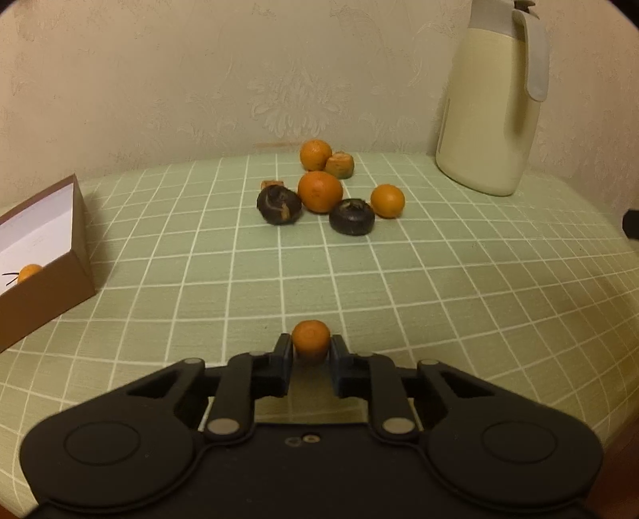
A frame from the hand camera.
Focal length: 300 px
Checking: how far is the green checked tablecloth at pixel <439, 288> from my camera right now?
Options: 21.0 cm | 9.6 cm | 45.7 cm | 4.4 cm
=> 21.0 cm
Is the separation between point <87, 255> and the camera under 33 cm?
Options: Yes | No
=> Yes
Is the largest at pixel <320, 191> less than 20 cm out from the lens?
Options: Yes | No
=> No
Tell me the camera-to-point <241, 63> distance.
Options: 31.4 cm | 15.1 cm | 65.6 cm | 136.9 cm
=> 31.4 cm
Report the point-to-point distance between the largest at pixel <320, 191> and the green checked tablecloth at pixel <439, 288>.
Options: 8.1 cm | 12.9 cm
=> 12.9 cm
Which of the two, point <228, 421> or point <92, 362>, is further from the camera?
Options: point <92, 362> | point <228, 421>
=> point <92, 362>
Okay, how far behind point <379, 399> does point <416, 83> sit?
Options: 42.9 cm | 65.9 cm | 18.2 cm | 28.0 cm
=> 28.0 cm
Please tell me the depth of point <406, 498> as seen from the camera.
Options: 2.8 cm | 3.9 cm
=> 3.9 cm
